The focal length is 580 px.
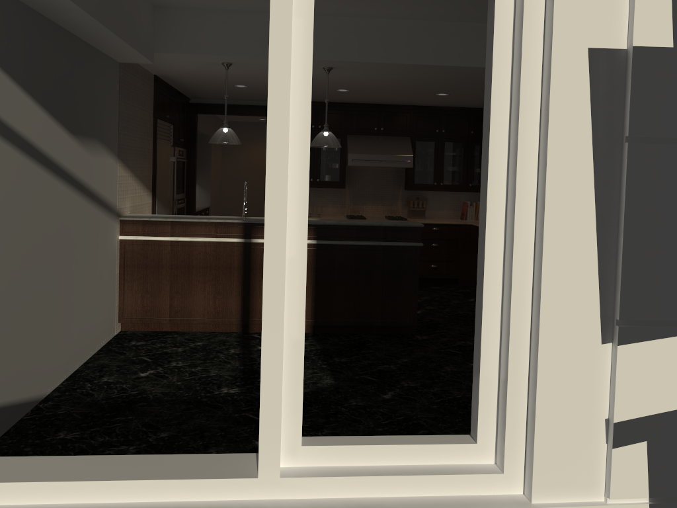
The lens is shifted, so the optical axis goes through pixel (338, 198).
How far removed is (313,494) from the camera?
67.5 inches

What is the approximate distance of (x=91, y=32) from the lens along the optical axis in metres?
4.12

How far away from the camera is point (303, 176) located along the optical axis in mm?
1734

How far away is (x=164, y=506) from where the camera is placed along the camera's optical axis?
1650 millimetres

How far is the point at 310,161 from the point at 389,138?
120cm

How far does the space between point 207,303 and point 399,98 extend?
3.90 metres

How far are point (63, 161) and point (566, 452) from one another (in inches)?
143

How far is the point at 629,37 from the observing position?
1.68 meters

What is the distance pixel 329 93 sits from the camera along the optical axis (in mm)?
7611

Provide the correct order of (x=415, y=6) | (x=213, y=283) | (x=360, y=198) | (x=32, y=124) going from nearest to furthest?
(x=32, y=124) < (x=415, y=6) < (x=213, y=283) < (x=360, y=198)

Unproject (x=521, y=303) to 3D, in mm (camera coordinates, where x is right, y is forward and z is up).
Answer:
(547, 1746, -314)

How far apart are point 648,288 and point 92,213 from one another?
13.6 feet

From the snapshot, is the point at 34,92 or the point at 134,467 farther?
the point at 34,92

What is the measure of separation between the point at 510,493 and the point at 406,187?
23.2 feet

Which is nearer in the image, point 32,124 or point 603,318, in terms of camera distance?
point 603,318

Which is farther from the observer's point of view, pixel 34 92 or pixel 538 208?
pixel 34 92

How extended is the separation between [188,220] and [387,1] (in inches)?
104

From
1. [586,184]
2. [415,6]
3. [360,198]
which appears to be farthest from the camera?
[360,198]

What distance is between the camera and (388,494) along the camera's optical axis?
5.69ft

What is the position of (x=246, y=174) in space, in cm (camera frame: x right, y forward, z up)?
(-192, 1225, 51)

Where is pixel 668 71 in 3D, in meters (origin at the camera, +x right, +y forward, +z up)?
(0.95, 1.68, 0.37)

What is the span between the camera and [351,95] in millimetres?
7733

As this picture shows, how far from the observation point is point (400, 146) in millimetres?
8427
